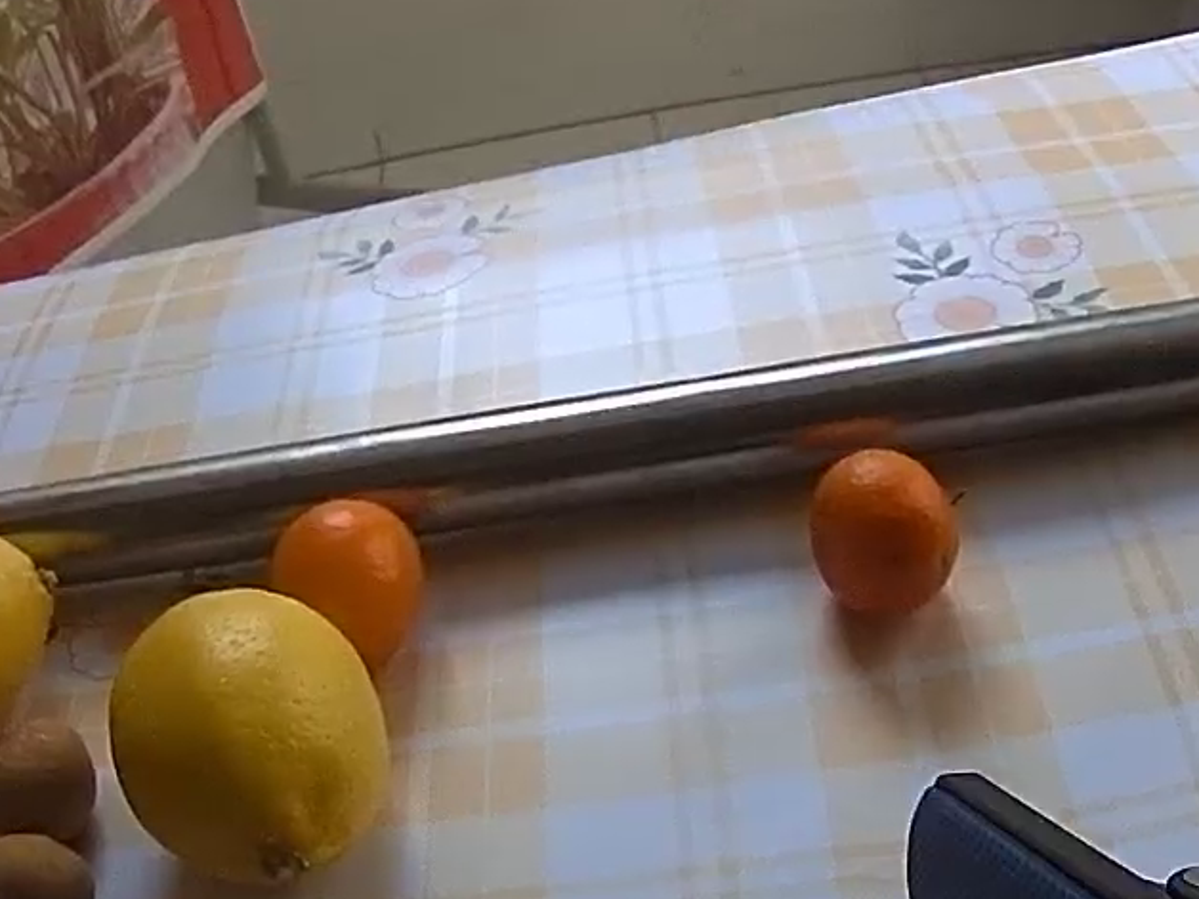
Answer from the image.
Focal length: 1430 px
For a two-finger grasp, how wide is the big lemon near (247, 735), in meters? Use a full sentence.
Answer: Edge to edge, the big lemon near (247, 735) spans 0.055 metres.
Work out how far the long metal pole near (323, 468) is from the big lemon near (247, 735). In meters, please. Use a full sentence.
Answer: The long metal pole near (323, 468) and the big lemon near (247, 735) sit about 0.097 metres from each other.
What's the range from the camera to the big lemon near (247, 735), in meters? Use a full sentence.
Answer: From the lens, the big lemon near (247, 735) is about 0.264 metres away.
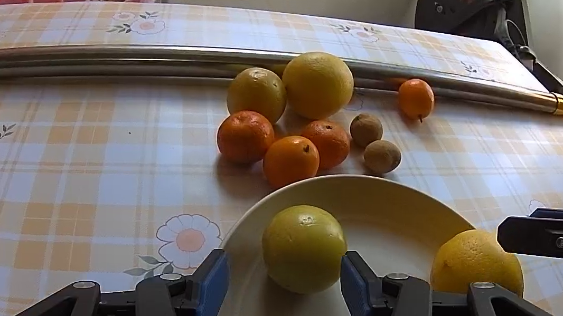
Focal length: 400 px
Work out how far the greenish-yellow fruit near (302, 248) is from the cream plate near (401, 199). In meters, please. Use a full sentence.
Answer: The greenish-yellow fruit near (302, 248) and the cream plate near (401, 199) sit about 0.112 metres from each other.
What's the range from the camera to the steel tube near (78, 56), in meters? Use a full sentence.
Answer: From the lens, the steel tube near (78, 56) is about 0.297 metres away.
